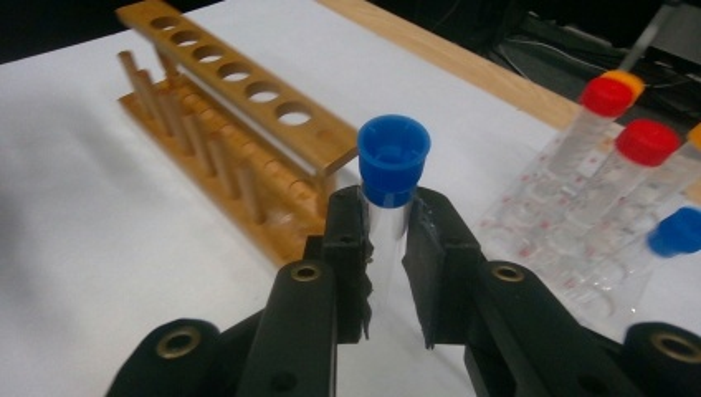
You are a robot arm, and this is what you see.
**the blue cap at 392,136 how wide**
1.2cm

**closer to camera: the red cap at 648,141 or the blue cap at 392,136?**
The blue cap

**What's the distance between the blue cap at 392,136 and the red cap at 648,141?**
14.5cm

